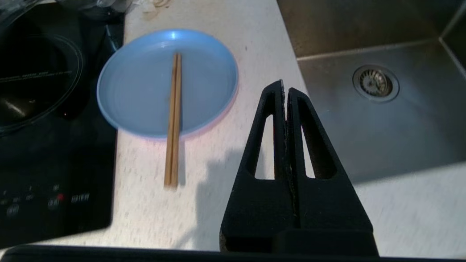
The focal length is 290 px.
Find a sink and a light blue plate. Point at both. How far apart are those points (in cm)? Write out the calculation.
Sink: at (414, 88), depth ≈ 71.9 cm
Light blue plate: at (146, 84), depth ≈ 45.0 cm
Offset in the image plane ≈ 56.8 cm
Depth offset = 71.9 - 45.0 = 26.9 cm
Distance = √(offset in the image plane² + depth offset²) = √(56.8² + 26.9²) = 62.8 cm
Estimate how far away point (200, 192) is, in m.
0.373
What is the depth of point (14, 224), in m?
0.348
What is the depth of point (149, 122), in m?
0.411
